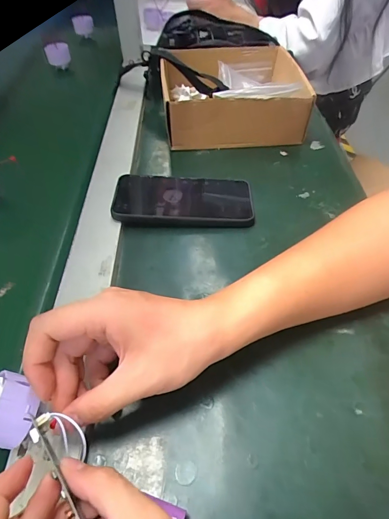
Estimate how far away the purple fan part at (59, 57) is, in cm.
68.0
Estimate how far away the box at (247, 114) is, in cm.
53.4
